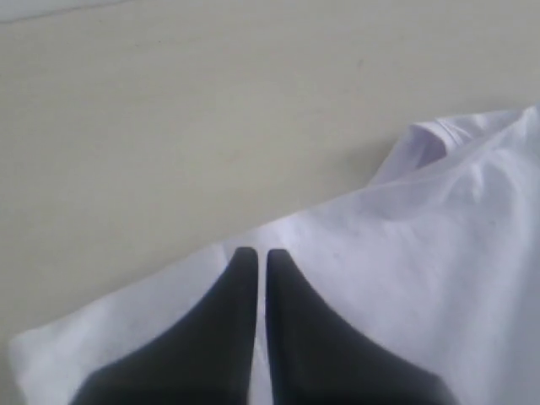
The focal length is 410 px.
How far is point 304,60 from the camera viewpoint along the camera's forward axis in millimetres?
334

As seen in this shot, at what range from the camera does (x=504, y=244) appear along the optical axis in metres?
0.260

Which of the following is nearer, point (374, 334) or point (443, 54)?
point (374, 334)

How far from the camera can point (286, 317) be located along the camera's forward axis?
0.076m

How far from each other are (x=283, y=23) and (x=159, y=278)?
0.232 meters

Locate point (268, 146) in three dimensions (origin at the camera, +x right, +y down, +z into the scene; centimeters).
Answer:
(0.0, -2.6, 29.2)

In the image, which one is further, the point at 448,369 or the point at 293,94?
the point at 293,94

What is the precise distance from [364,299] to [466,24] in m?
0.268

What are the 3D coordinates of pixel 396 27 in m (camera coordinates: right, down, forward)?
(0.109, -0.132, 0.354)

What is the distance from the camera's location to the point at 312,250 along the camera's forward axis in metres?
0.254

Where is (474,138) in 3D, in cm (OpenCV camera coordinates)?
(14.8, -3.2, 30.0)

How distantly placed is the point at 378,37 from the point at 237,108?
0.449ft

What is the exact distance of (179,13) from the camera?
34.5cm

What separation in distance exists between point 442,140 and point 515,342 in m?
0.132

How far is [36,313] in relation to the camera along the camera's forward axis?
0.741 ft

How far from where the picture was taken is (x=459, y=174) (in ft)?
0.904

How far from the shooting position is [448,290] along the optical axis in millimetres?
253

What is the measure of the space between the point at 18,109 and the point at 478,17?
15.03 inches

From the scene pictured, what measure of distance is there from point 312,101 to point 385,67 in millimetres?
68

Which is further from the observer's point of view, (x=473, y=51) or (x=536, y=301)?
(x=473, y=51)

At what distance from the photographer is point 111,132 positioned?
0.285 m
